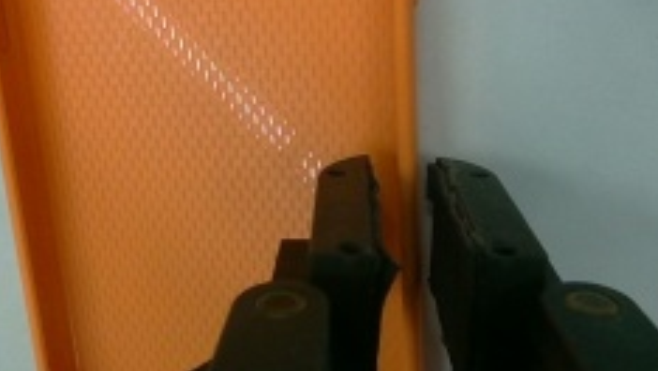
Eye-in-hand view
Can you see whether point (423, 178) or point (465, 352) is farther from the camera?
A) point (465, 352) B) point (423, 178)
-> B
What's the range from the camera to the orange phone case at (209, 116)?
A) 18.8 cm B) 48.8 cm C) 30.3 cm D) 11.7 cm
-> D
For the log: distance between point (302, 170) and the orange phone case at (209, 116)?
-> 2.3 cm
how far between point (184, 46) and point (80, 122)
A) 5.5 cm B) 2.6 cm
-> B
Straight-line distance, point (465, 352) to point (189, 125)?
A) 0.8 cm B) 1.7 cm C) 3.4 cm D) 6.9 cm
-> D
Point (423, 178) to point (400, 198), how far?
-> 0.8 cm
